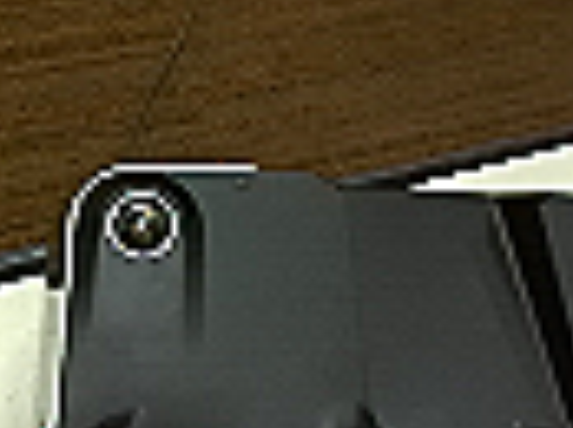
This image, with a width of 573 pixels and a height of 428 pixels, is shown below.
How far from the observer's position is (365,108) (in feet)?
2.862

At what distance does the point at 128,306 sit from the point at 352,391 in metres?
0.175

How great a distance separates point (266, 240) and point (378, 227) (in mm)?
119

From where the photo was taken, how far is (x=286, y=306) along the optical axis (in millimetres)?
460

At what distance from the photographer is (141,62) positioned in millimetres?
781

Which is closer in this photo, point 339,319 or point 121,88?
point 339,319

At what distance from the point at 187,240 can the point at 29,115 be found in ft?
1.297

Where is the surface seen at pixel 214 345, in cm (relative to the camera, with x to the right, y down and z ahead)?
(-5.3, 9.5, 43.3)

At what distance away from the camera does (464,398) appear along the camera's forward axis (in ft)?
1.658

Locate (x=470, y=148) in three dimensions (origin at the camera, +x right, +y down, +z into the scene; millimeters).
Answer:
(271, -99, 914)

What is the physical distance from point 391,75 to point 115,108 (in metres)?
0.408

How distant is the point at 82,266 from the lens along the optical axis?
42.3 centimetres

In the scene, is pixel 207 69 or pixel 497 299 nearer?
pixel 497 299

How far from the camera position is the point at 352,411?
0.447 m

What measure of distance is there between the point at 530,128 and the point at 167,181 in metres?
0.686

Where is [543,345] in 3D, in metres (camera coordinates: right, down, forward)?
(0.219, 0.112, 0.543)

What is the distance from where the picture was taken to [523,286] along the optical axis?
56.2 cm

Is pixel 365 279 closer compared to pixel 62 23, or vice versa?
pixel 365 279

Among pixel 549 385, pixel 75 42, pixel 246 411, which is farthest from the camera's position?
pixel 75 42

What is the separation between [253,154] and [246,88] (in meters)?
0.096

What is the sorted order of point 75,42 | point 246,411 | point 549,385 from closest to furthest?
point 246,411 < point 549,385 < point 75,42

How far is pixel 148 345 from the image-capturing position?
1.380 ft

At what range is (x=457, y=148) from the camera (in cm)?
90.7
